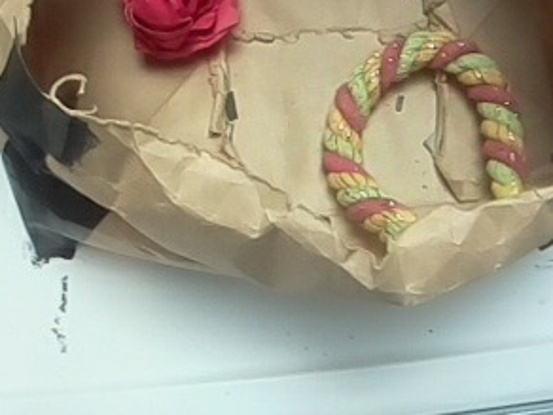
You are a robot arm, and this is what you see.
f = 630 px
**So how far is the white plastic counter near (241,353) from the spot at pixel (205,29)?
1) 42 in
2) 22 in
3) 6 in
4) 11 in**
3

**What's the depth to the white plastic counter near (241,353)?
1) 23 in
2) 16 in
3) 11 in**
3

**how far between the spot at pixel (23,230) and the spot at pixel (231,63)
1) 5 in
2) 3 in
3) 2 in**
1

**What depth does the camera see the spot at pixel (408,31) at?
1) 52 in
2) 6 in
3) 25 in
4) 12 in**
4

**Estimate the camera's range to the spot at pixel (23,230).
1) 12 in
2) 8 in**
1

**please estimate depth for the spot at pixel (205,29)
1) 11 in
2) 19 in
3) 7 in**
1

**how far is the spot at pixel (97,374) from the spot at pixel (4,306) in real life
1) 3 in
2) 9 in
3) 5 in
4) 2 in**
4

